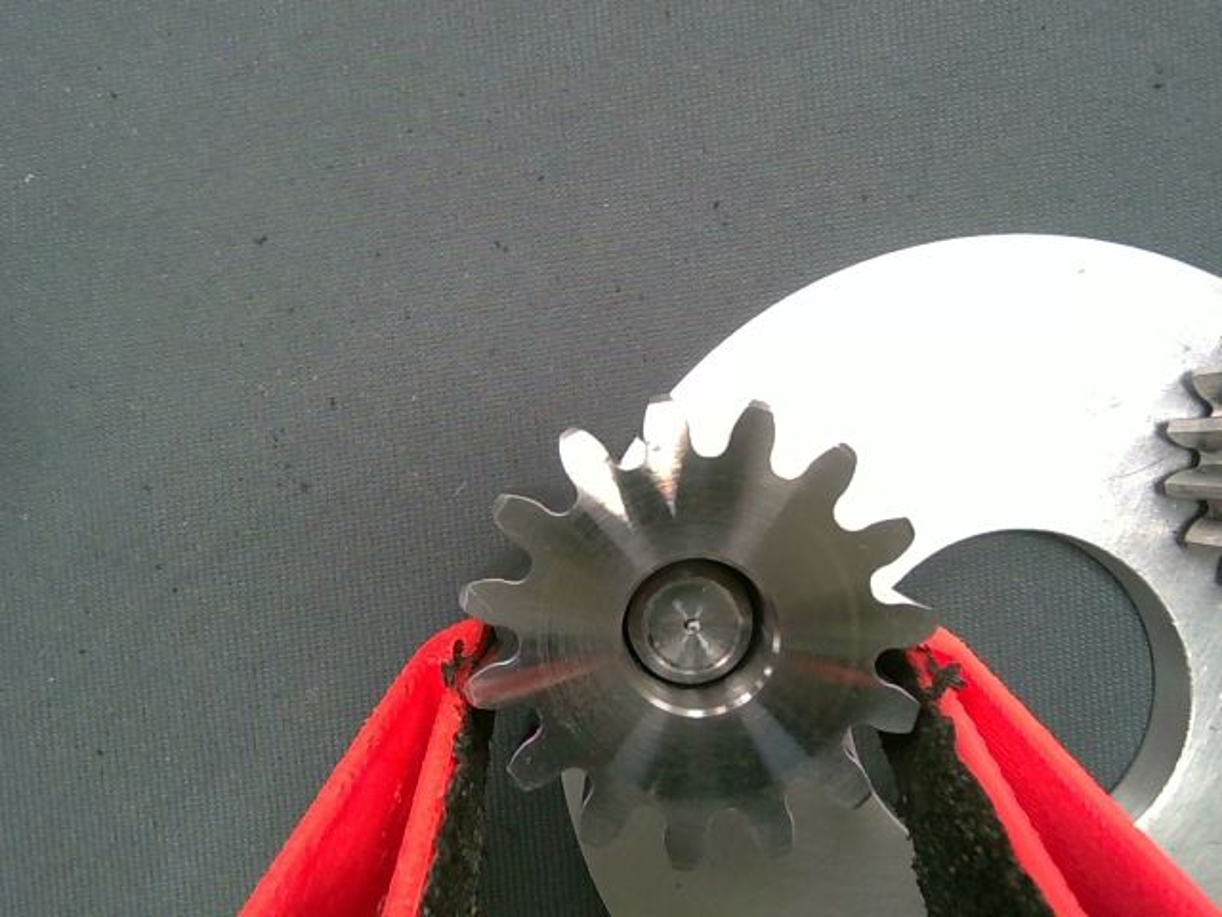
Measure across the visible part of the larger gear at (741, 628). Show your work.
Real size ≈ 4.5 cm
Opposite edges: (501, 644), (928, 617)
Size in pixels = √((928 − 501)² + (644 − 617)²) = 428 px
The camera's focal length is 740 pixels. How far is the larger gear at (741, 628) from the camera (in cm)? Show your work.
Depth = focal length × real size / size in pixels = 740 × 4.5 / 428 = 7.8 cm
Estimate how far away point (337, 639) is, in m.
0.11
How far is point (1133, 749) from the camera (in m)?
0.11
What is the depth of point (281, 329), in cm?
11.4
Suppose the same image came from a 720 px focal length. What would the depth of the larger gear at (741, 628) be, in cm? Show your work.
Depth = focal length × real size / size in pixels = 720 × 4.5 / 428 = 7.6 cm
